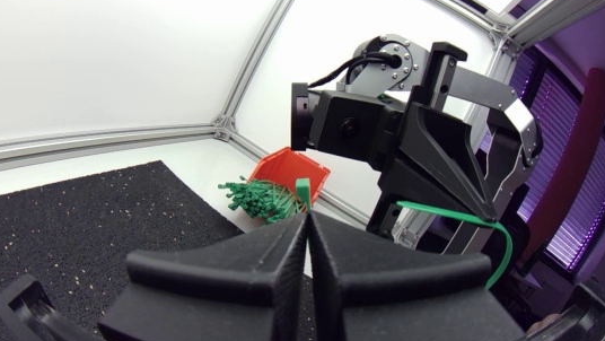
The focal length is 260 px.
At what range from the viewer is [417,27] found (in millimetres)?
638

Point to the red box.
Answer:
(295, 173)

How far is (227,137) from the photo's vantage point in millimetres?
864

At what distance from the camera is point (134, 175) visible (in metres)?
0.434

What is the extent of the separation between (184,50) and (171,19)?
0.347 ft

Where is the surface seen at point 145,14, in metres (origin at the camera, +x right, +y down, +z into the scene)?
(-0.338, -0.320, 0.390)

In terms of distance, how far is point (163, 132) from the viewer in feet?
1.990

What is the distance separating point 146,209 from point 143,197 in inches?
1.28

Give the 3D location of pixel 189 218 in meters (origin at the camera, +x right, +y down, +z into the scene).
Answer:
(-0.207, 0.091, 0.432)

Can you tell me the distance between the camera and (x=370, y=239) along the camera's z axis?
6.7cm

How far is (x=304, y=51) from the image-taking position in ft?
2.510

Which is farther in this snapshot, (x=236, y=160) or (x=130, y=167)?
(x=236, y=160)

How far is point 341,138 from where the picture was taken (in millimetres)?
184

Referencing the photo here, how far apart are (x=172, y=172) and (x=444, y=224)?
1.378 m

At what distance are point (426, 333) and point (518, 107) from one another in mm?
350

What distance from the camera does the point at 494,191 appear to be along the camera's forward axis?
0.292 m

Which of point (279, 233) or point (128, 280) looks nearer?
point (279, 233)

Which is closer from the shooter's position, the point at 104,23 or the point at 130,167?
the point at 104,23
